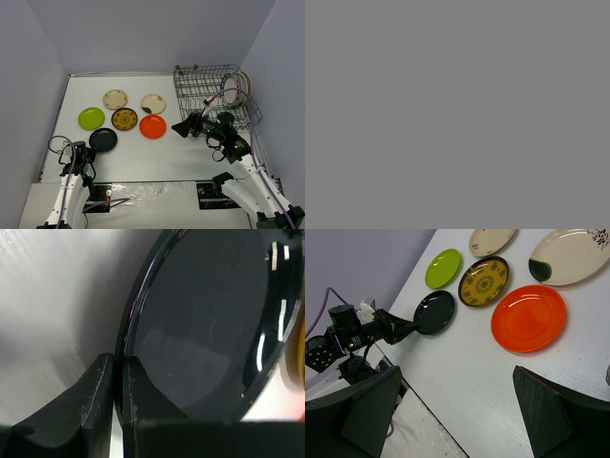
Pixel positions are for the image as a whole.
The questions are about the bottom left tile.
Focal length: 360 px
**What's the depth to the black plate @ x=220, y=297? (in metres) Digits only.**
0.189

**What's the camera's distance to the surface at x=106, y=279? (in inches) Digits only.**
5.9

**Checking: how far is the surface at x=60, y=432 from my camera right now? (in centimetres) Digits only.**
7.1

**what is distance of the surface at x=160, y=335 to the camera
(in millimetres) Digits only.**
168

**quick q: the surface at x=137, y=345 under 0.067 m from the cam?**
No

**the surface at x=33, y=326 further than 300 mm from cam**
No

